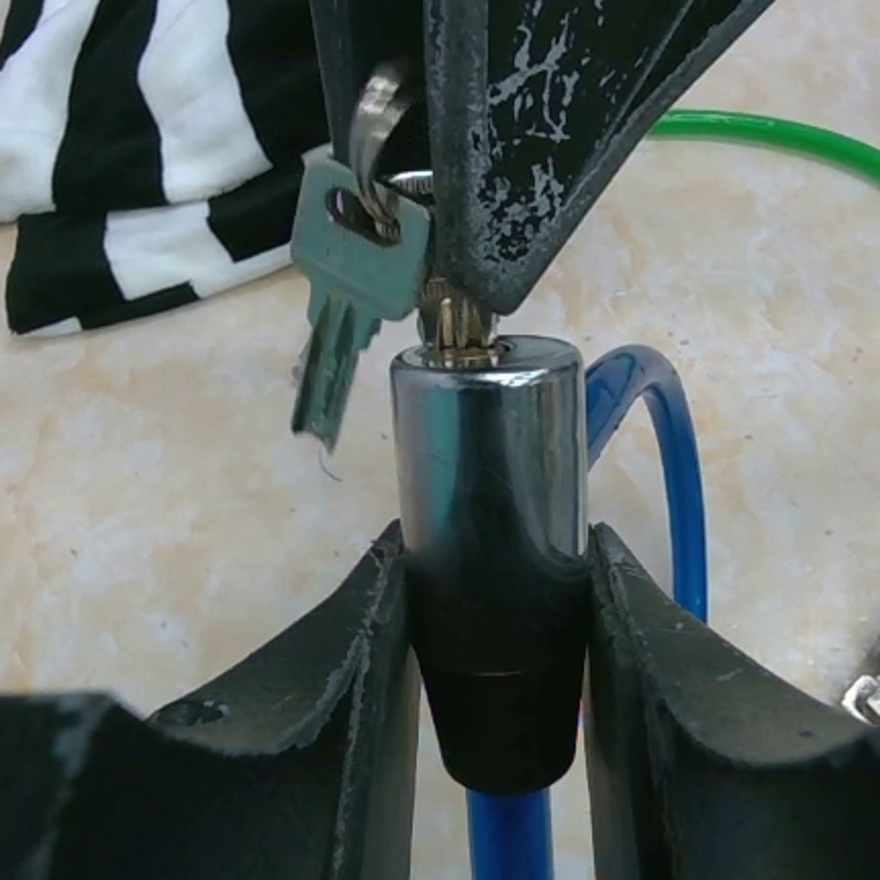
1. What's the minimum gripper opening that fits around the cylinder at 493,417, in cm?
2.3
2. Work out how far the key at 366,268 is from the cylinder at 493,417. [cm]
2.3
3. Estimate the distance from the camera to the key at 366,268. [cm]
10.3
